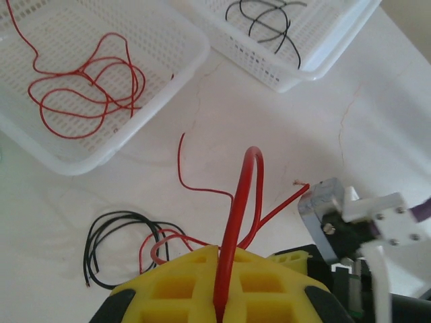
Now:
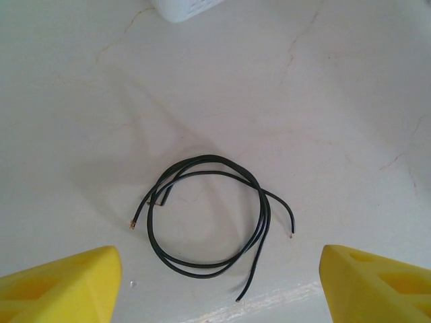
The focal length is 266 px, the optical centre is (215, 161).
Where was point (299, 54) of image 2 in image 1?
[189, 153]
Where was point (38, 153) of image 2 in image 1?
[33, 279]
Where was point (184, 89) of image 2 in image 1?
[118, 204]
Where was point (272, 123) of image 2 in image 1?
[182, 206]
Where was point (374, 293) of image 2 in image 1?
on the gripper
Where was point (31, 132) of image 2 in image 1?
[26, 267]
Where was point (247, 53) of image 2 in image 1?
[154, 165]
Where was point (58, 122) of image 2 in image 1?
[42, 254]
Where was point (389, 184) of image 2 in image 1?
[275, 218]
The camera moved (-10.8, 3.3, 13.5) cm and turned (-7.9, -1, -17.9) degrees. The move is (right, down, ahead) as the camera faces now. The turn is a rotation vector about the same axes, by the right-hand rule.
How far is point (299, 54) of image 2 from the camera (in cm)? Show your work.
In image 1: (189, 153)
Lens distortion: small
With the camera's turn undone = (189, 153) rotated by (7.9, 1, 17.9) degrees = (203, 109)
Shift in x = 203 - 299 = -96 px
Pixels from centre = 203 - 215 = -12 px
Depth = (focal length * move right - pixels from centre * move ahead) / shift = (266 * (-10.8) - (-12) * 13.5) / (-96) = (-2872.8 - (-162)) / (-96) = -2710.8 / (-96) = 28.2 cm
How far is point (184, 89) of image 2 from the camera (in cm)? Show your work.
In image 1: (118, 204)
Lens distortion: small
With the camera's turn undone = (118, 204) rotated by (7.9, 1, 17.9) degrees = (121, 137)
Shift in x = 121 - 184 = -63 px
Pixels from centre = 121 - 215 = -94 px
Depth = (focal length * move right - pixels from centre * move ahead) / shift = (266 * (-10.8) - (-94) * 13.5) / (-63) = (-2872.8 - (-1269)) / (-63) = -1603.8 / (-63) = 25.5 cm
